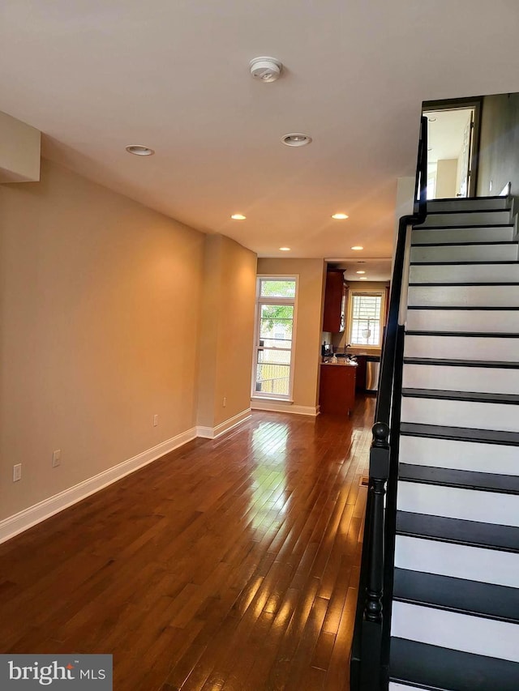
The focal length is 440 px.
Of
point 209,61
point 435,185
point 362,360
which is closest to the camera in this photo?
point 209,61

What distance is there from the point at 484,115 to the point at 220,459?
543 cm

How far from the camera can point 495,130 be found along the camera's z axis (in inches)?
193

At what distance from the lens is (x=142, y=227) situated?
13.7ft

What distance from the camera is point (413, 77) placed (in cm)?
187

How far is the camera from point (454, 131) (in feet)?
24.1

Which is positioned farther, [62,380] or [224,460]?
[224,460]

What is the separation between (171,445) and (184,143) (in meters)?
3.38

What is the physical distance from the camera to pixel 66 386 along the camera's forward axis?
133 inches

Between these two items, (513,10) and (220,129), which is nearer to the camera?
(513,10)

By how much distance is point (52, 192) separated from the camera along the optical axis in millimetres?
3119

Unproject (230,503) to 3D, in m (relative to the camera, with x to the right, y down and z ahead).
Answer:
(-0.24, 1.31, 3.63)

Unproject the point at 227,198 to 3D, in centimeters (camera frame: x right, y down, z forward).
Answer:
(-28, -129, 385)

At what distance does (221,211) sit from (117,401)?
2.08 metres

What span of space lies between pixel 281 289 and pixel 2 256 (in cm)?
517

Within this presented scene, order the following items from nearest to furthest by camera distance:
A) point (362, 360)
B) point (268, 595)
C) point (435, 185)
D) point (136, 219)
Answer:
point (268, 595), point (136, 219), point (435, 185), point (362, 360)

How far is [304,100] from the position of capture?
210 cm

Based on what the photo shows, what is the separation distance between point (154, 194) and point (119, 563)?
2.89 m

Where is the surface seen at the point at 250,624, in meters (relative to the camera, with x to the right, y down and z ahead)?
(-0.04, 1.38, 2.17)

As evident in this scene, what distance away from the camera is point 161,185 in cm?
354

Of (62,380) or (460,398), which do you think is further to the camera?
(62,380)

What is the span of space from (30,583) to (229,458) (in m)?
2.56

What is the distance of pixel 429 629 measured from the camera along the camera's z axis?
5.82 feet
